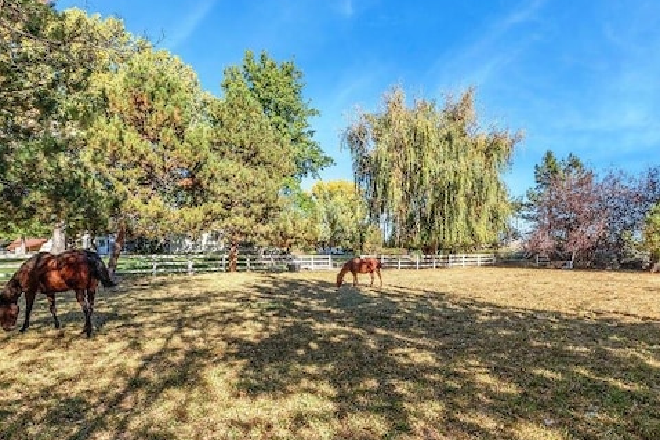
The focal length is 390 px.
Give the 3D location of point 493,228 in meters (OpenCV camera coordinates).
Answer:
(11.00, 0.58, 25.73)

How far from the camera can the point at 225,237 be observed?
20038 mm

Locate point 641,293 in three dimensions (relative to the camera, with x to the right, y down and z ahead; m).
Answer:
(10.45, 2.45, 12.45)

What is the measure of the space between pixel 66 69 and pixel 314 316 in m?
6.40

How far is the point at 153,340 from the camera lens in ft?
20.4

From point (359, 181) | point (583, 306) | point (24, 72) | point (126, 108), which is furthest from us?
point (359, 181)

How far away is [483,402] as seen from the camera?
374cm

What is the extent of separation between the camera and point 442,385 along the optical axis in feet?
13.8

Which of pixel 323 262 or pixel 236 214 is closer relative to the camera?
pixel 236 214

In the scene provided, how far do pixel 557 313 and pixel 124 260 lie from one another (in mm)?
19742

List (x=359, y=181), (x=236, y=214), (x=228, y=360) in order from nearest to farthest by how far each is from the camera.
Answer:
(x=228, y=360) < (x=236, y=214) < (x=359, y=181)

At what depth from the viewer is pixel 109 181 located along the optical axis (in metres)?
15.5

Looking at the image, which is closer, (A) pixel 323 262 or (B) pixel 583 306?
(B) pixel 583 306

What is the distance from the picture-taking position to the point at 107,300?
34.5 feet

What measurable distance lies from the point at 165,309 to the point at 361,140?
19046 millimetres

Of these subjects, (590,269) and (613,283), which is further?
(590,269)

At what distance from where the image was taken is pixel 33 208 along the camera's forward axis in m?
8.02

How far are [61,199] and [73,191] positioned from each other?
26 cm

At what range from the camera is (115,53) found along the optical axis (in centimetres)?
451

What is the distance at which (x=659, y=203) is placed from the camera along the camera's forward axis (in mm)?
25184

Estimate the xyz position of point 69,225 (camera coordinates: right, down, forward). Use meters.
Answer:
(-5.87, 0.15, 9.29)

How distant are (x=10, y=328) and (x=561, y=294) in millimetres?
13744

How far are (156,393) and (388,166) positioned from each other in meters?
21.5
